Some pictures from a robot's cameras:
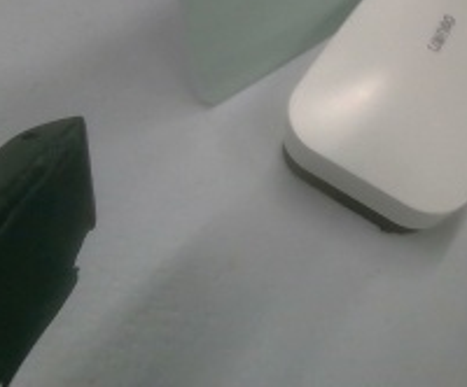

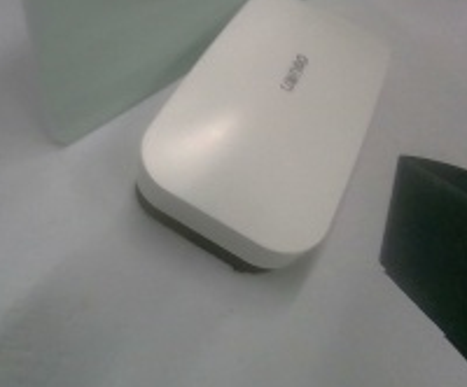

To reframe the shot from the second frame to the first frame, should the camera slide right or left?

Left.

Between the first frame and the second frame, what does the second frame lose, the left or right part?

Left.

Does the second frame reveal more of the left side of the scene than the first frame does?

No.

